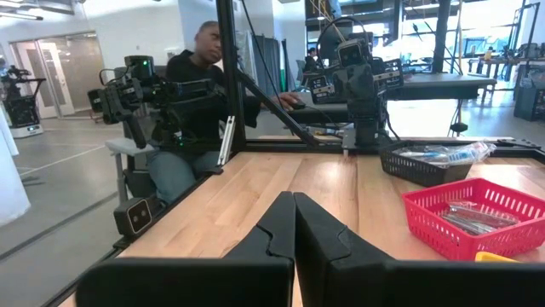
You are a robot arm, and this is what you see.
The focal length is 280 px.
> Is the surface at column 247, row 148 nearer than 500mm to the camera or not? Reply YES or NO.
NO
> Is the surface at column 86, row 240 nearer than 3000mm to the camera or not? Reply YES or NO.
YES
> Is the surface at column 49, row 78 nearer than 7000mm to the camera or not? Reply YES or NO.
YES
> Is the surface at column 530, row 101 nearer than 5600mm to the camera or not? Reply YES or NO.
YES
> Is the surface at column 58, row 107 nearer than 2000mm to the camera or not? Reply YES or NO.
NO
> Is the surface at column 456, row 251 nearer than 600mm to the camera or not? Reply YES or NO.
YES
